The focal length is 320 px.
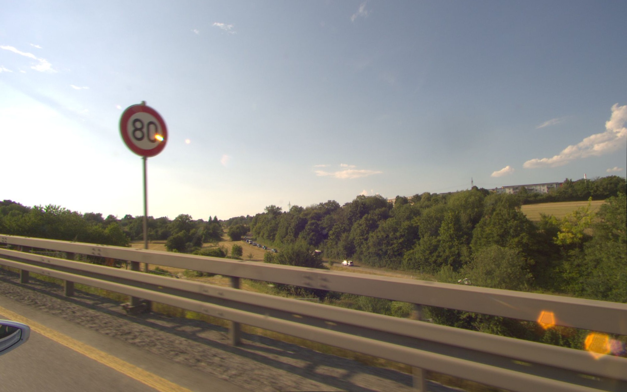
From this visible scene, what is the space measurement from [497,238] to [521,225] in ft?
19.0

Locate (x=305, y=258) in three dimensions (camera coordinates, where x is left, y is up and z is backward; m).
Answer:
(1.39, -8.87, -52.21)

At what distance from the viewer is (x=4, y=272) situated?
7518 millimetres

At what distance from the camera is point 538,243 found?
76921 mm

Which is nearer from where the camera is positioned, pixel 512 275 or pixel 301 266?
pixel 512 275

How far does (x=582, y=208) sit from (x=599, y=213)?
3.01 meters

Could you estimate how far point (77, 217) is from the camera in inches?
2737

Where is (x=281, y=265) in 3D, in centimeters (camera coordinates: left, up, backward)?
(554, -1037, -5477)

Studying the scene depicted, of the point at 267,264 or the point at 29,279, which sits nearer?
the point at 29,279

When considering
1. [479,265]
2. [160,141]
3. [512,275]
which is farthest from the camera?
[479,265]

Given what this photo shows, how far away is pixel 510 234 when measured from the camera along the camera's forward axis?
73.4 meters

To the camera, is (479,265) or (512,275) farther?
(479,265)

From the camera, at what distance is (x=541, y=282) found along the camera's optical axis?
222 ft

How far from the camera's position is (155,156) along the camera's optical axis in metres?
5.08

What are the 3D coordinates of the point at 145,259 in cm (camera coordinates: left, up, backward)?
(230, -76, -437)

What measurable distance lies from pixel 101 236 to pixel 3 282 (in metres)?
68.9

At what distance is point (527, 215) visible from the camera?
251 feet

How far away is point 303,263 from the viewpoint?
5563 cm

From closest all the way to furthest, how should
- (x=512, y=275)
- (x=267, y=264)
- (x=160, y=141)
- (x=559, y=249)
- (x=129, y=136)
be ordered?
(x=129, y=136) → (x=160, y=141) → (x=512, y=275) → (x=267, y=264) → (x=559, y=249)

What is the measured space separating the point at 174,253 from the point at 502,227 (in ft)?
281

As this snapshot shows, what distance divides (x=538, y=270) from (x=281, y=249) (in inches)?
2170

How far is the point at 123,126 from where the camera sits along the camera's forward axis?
4465mm

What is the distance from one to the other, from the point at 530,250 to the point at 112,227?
91.0 m
